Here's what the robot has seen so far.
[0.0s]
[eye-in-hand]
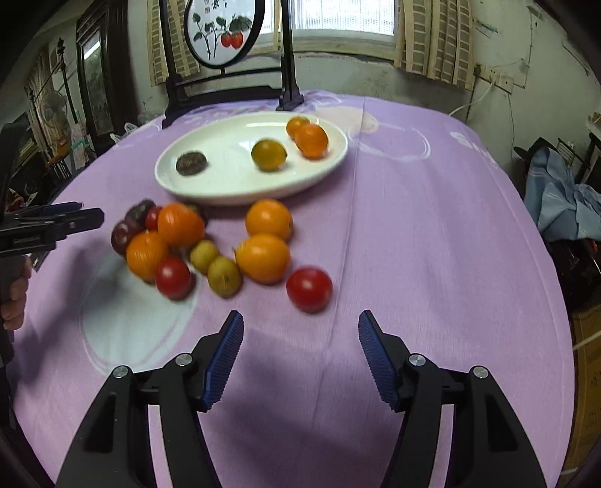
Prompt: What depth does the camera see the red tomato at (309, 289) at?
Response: 144 mm

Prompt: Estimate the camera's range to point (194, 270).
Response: 182 mm

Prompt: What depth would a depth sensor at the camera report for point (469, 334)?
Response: 131 mm

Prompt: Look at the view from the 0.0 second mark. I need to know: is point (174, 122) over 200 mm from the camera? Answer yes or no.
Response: Yes

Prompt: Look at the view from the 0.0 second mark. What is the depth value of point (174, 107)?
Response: 481 mm

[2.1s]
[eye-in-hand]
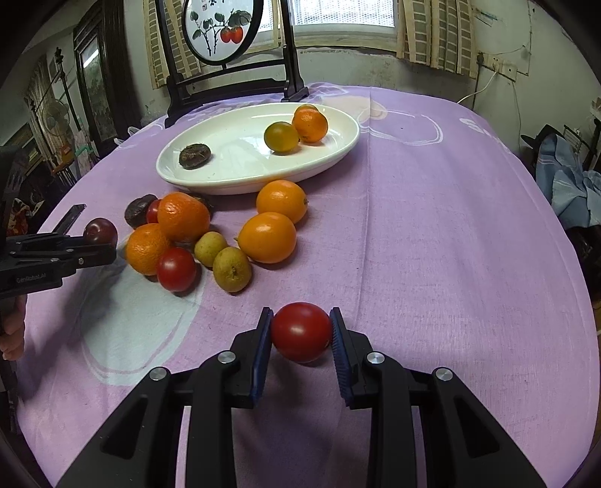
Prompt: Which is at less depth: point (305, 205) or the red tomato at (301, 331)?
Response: The red tomato at (301, 331)

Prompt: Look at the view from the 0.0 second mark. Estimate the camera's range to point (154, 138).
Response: 410 mm

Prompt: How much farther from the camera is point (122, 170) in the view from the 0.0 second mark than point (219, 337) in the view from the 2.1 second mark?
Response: 197 mm

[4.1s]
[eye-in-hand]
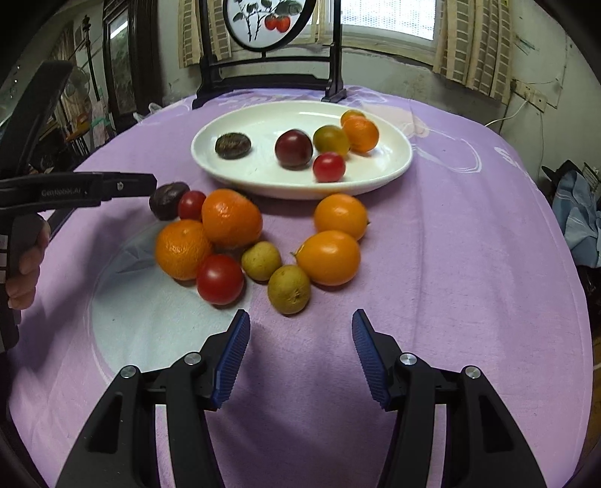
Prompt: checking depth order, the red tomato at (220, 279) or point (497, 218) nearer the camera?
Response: The red tomato at (220, 279)

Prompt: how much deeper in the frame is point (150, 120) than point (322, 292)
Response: 257 mm

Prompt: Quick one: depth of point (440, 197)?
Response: 206 mm

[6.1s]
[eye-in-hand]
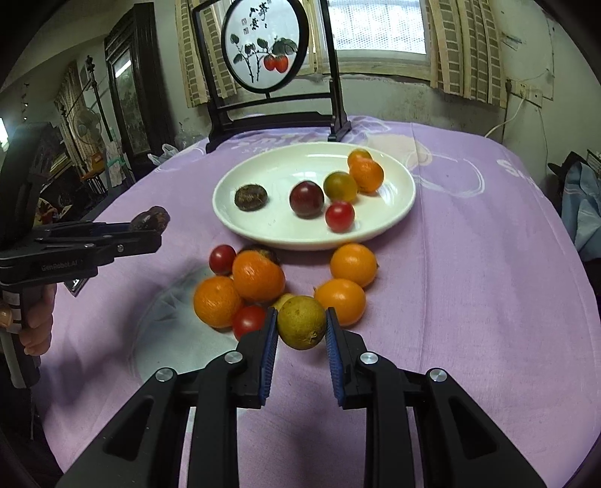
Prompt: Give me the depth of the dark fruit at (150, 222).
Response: 165 mm

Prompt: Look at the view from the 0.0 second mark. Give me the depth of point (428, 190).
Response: 236 mm

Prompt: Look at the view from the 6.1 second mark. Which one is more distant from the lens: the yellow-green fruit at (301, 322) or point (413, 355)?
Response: Point (413, 355)

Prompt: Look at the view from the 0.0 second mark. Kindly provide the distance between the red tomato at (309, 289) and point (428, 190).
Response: 197 mm

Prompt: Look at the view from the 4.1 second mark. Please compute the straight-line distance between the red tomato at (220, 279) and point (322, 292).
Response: 65 mm

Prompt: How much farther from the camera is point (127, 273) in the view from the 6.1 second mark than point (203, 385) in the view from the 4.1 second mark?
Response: 185 mm

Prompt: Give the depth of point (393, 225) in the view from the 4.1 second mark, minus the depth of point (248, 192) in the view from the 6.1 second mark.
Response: -91 mm

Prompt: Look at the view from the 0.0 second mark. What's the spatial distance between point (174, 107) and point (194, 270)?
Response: 589 mm

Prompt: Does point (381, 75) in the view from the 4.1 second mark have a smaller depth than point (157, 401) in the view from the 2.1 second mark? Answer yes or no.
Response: No

